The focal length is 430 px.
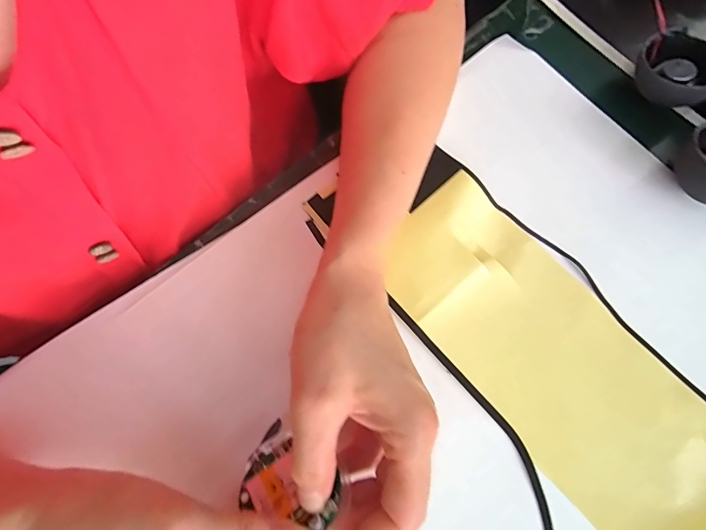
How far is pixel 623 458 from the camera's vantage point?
0.257 metres

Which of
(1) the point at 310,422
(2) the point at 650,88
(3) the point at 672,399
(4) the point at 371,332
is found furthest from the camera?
(2) the point at 650,88

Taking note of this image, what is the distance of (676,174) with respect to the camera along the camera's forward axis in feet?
1.004

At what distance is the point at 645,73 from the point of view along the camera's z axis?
31.0cm

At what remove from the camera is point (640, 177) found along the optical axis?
32.8cm

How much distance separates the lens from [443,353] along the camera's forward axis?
0.272 meters

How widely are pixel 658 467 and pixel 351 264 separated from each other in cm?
22.4

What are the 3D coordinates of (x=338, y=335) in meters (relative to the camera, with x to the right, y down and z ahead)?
(-0.007, 0.033, 0.201)

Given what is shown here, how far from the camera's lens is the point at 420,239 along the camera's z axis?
285 mm

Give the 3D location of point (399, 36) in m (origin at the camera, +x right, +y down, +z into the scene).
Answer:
(0.029, -0.145, 0.269)

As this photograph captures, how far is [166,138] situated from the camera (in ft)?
0.711

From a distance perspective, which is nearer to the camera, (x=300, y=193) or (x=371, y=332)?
(x=371, y=332)

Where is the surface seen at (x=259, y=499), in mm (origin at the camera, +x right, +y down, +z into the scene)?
(-48, 119, 218)

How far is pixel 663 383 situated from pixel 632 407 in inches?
1.07

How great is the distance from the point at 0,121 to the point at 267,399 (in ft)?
0.640

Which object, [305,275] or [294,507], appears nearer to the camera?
[294,507]

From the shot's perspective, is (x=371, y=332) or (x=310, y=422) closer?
(x=310, y=422)

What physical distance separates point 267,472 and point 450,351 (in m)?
0.129

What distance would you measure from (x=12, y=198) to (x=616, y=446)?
1.165 ft

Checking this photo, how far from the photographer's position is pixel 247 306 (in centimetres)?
29.2

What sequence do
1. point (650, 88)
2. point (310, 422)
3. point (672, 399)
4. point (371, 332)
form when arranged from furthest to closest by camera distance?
point (650, 88), point (672, 399), point (371, 332), point (310, 422)

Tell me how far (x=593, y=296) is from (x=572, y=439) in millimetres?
94

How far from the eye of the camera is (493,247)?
0.961 feet
